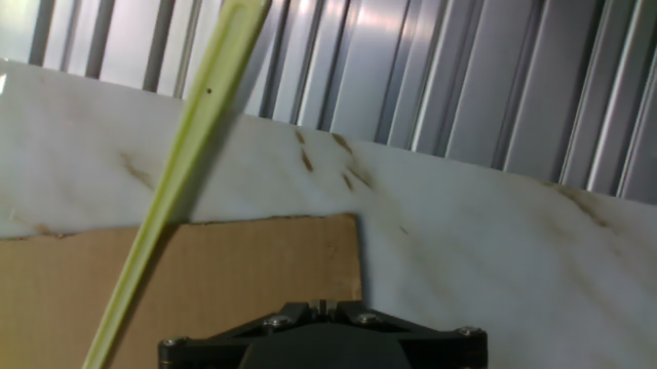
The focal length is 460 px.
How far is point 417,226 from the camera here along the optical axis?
313 millimetres

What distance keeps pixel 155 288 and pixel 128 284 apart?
1.8 cm

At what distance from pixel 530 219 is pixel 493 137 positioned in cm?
6.0

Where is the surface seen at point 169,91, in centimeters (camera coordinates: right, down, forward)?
(-10.9, -6.0, 31.4)

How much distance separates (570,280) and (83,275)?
32.7 cm

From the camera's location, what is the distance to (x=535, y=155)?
31.1cm

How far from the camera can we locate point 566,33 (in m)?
0.307

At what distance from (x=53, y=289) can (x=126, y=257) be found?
54 millimetres

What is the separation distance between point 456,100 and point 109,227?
0.819ft

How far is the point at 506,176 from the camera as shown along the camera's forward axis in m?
0.310

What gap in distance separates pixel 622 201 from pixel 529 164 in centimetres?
6.6

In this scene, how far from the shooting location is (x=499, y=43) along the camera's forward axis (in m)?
0.308

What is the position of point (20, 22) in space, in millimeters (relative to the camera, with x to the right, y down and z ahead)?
(-210, -107, 312)

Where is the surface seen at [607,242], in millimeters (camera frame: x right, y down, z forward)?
(184, 41, 311)

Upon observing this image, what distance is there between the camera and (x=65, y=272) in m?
0.315

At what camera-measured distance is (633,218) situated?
1.016ft

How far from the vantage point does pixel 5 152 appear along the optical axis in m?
0.316

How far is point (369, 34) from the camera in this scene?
1.014ft
